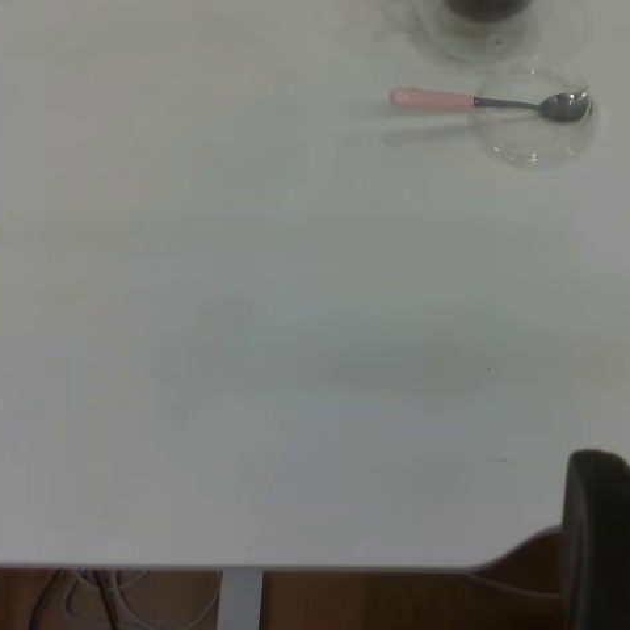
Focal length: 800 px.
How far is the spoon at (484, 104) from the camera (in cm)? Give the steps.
Real span ≈ 13.9 cm
Edges: (391, 102), (588, 107)
Span in pixels = √((588 − 391)² + (107 − 102)²) = 197 px
Distance from the camera = focal length × real span ÷ span in pixels = 800 × 13.9 ÷ 197 = 56.4 cm
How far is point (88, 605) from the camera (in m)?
1.303
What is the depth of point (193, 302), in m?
0.518
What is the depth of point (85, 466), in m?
0.475
